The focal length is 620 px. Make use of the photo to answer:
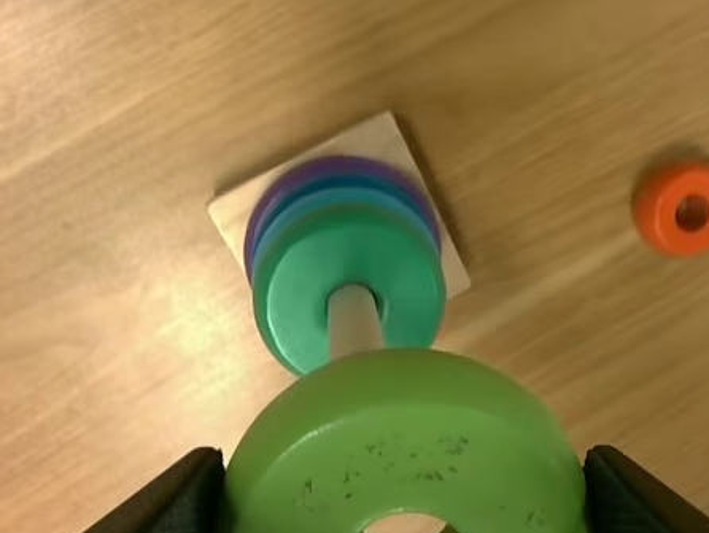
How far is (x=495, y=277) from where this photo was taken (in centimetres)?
28.9

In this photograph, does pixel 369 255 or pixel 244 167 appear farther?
pixel 244 167

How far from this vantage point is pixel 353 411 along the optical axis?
3.09 inches

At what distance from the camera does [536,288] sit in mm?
292

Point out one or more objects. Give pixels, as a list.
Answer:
- orange ring (663, 221)
- light green ring (302, 524)
- peg (355, 322)

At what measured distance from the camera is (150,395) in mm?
292

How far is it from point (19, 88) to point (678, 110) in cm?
28.2

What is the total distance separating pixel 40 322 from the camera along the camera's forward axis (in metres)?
0.280

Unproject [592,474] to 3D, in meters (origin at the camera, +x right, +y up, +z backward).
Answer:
(0.032, -0.029, -0.082)

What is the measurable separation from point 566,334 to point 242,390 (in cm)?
15.8

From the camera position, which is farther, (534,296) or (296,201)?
(534,296)

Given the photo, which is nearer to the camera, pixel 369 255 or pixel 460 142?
pixel 369 255

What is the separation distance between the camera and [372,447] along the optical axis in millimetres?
78

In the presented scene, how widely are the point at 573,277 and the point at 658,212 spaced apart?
49 millimetres

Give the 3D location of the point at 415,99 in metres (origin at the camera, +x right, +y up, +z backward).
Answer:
(0.027, 0.072, -0.267)

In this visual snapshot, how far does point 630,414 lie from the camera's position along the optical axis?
1.027 feet

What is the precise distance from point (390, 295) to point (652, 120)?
0.542 feet

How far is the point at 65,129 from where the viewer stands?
26.1 cm
